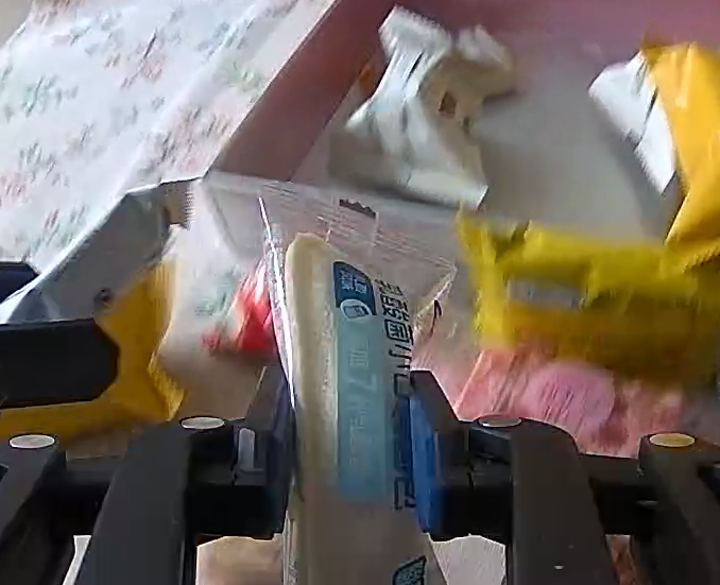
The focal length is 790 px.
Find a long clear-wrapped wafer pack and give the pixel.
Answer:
(360, 384)

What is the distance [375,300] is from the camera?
0.138m

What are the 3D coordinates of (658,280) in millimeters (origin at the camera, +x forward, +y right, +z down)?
(216, 86, -2)

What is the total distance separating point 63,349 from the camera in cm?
14.7

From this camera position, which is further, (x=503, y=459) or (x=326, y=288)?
(x=326, y=288)

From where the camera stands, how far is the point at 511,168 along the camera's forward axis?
33.7 cm

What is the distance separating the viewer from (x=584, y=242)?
22.6 centimetres

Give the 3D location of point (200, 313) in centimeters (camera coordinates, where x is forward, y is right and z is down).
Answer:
(31.8, -6.5, 0.9)

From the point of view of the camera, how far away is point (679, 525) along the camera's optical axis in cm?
7.6

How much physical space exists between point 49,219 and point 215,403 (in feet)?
0.518

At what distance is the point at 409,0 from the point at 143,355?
253 millimetres

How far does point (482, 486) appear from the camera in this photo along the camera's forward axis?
9.5cm

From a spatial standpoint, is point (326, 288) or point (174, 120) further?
point (174, 120)

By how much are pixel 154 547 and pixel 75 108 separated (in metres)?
0.423

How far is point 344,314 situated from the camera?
0.133m

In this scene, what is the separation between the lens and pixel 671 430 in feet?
0.712

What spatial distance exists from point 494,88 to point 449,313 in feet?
0.419
